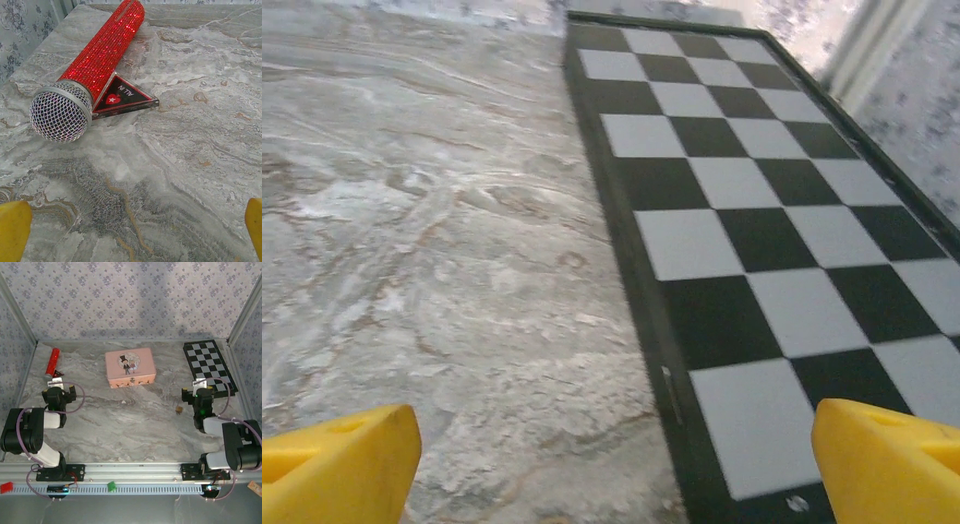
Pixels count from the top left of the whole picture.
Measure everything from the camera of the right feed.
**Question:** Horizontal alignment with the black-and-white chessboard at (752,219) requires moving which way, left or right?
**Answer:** right

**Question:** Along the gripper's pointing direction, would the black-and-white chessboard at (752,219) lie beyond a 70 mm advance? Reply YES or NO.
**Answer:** YES

